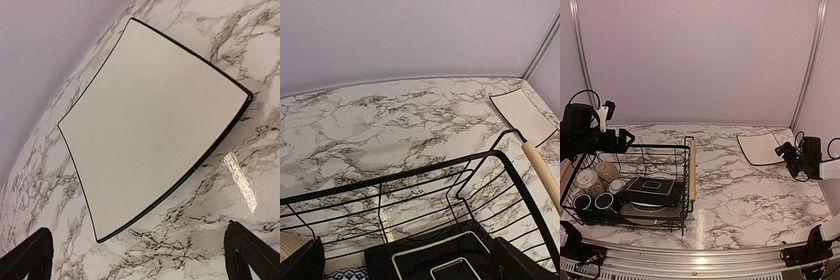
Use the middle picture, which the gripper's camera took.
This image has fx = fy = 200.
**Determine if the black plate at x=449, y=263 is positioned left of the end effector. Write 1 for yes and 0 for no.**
0

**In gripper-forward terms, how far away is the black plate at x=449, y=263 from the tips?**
9.6 centimetres

